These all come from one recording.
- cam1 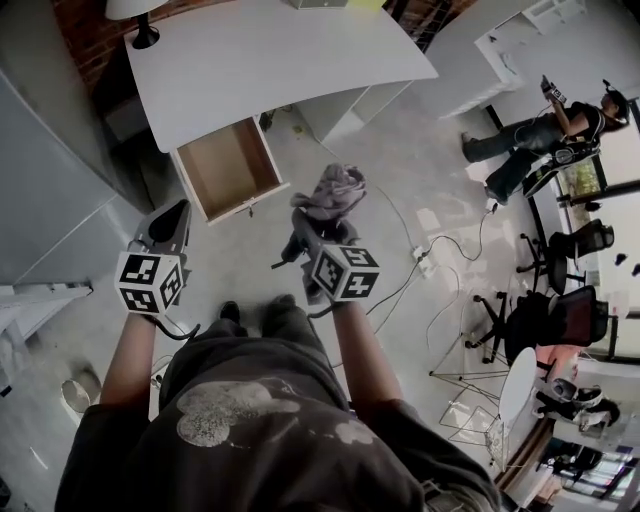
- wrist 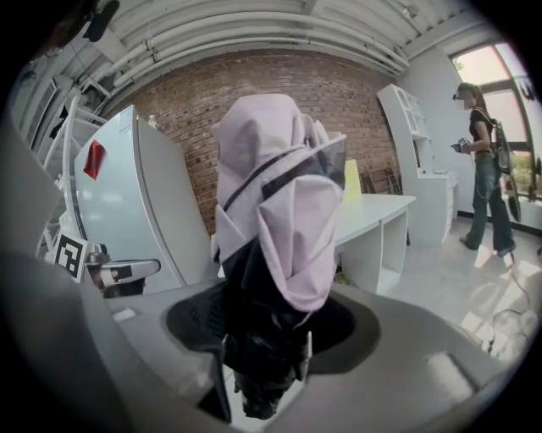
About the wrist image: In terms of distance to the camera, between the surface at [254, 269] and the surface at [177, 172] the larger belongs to the surface at [177, 172].
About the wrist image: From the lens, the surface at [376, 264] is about 69.7 cm away.
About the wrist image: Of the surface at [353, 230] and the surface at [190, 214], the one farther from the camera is the surface at [190, 214].
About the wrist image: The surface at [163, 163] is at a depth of 51.4 cm.
